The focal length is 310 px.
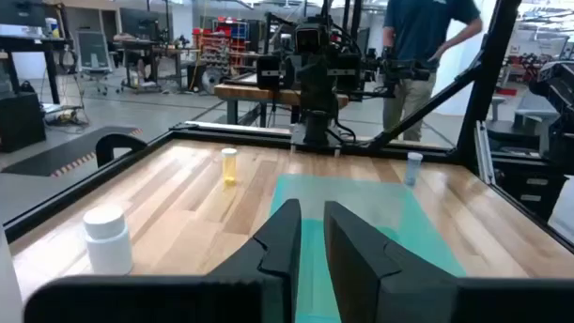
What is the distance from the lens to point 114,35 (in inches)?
182.62

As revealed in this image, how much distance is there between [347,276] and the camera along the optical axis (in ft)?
0.26

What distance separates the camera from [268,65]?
59.1cm

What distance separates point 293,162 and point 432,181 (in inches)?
11.73

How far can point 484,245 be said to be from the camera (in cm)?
42.8

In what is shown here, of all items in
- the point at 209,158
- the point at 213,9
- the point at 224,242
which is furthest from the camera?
the point at 213,9

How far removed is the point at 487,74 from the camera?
659 mm

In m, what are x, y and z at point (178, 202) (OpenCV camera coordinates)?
(-0.175, 0.066, 0.488)

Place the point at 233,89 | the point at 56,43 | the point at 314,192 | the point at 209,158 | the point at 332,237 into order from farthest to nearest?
the point at 56,43 → the point at 233,89 → the point at 209,158 → the point at 314,192 → the point at 332,237

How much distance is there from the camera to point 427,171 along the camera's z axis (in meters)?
0.69

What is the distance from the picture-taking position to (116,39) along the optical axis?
4433 mm

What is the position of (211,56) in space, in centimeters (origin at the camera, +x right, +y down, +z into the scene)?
(-108.6, -151.2, 439.6)

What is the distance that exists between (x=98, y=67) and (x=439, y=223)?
4.92 metres

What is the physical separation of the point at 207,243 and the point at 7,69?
4160 mm

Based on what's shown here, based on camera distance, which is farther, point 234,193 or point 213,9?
point 213,9

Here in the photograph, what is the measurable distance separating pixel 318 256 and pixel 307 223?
0.243 ft

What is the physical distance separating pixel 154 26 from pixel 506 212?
512.1cm

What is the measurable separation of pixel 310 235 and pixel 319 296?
0.11 meters

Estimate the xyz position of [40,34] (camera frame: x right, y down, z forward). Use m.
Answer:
(-3.025, -1.564, 3.716)

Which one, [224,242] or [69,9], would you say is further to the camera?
[69,9]

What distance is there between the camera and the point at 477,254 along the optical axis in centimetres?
40.5

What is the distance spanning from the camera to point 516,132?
2.19 m

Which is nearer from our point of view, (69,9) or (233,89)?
(233,89)
